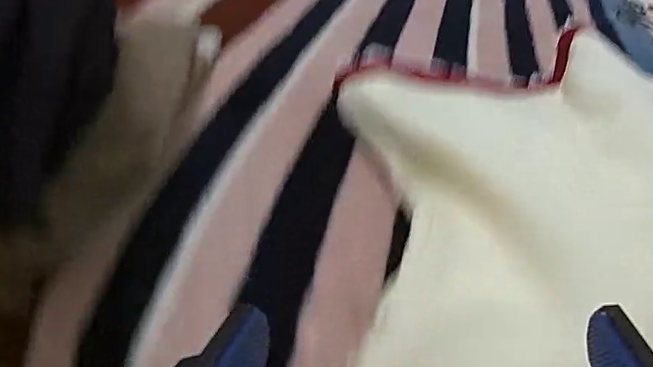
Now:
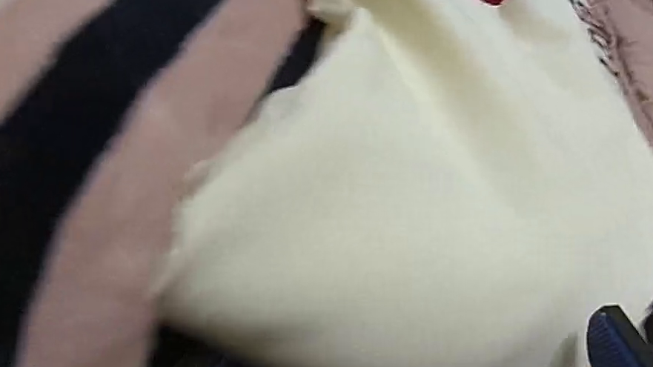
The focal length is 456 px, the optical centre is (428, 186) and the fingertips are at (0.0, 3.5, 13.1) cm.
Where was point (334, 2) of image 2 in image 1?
[407, 191]
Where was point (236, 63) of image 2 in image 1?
[356, 273]
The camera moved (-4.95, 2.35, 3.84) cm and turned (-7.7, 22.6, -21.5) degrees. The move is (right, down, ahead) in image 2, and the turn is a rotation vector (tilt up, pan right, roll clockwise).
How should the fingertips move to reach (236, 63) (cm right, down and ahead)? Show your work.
Same point in image 1: (356, 273)
Lens distortion: too large to triangulate
Depth by eye ≈ 13.1 cm
Right of the camera ≈ -6.1 cm
Down from the camera ≈ -3.9 cm
Offset = (right, down, depth) - fingertips = (-6.1, -3.9, 13.1) - (0.0, 3.5, 13.1) = (-6.1, -7.4, 0.0) cm
Is that point where the fingertips would close? no
